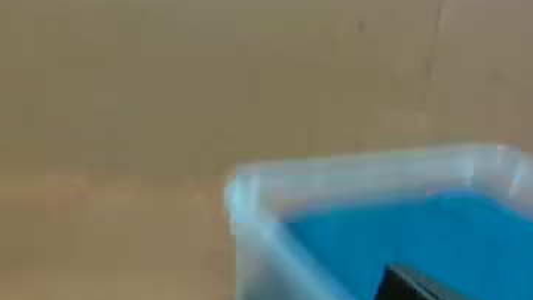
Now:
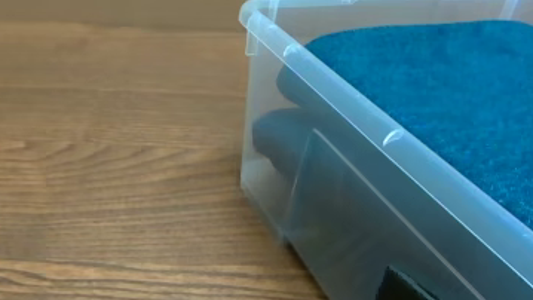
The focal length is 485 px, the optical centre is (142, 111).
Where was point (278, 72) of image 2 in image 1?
[260, 253]
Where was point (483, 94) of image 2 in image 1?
[441, 274]
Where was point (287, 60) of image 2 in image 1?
[265, 243]
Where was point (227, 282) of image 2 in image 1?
out of view
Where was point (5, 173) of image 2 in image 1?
out of view
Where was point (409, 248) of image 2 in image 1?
out of view
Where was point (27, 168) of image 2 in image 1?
out of view
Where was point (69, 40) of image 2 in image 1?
[71, 195]
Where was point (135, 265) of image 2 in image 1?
out of view
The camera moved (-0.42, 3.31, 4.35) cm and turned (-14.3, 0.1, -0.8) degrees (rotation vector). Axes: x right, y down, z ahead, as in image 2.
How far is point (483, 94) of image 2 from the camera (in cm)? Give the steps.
Match in image 1: (441, 274)
Lens distortion: small
With the camera's turn undone = (441, 274) rotated by (14.3, -0.1, 0.8) degrees = (423, 151)
Disparity in x = 423 − 483 = -60 px
Pixels from centre = 423 − 142 = 281 px
Depth = (focal length × move right − pixels from centre × move ahead) / disparity = (485 × (-0.42) − 281 × 4.35) / (-60) = (-203.7 − 1222.35) / (-60) = -1426.05 / (-60) = 23.8 cm
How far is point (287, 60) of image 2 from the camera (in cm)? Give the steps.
Match in image 1: (265, 243)
Lens distortion: small
With the camera's turn undone = (265, 243) rotated by (14.3, -0.1, 0.8) degrees = (259, 120)
Disparity in y = 120 − 60 = 60 px
Pixels from centre = 120 − 111 = 9 px
Depth = (focal length × move down − pixels from centre × move ahead) / disparity = (485 × 3.31 − 9 × 4.35) / 60 = (1605.35 − 39.15) / 60 = 1566.2 / 60 = 26.1 cm
